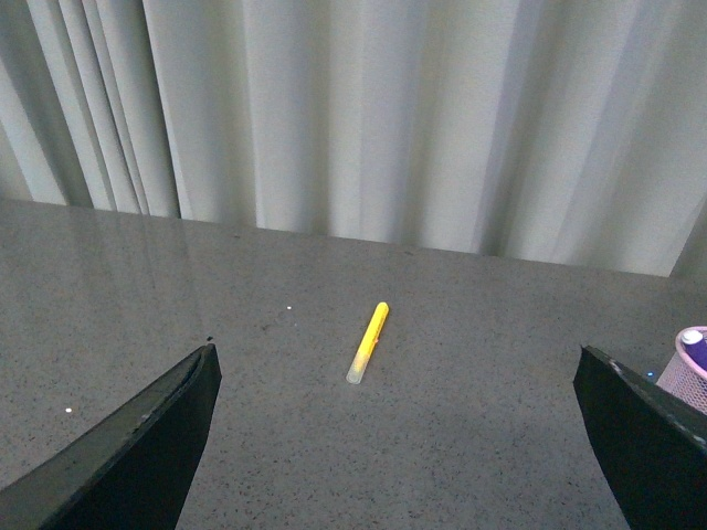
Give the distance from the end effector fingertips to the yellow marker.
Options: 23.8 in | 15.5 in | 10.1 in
15.5 in
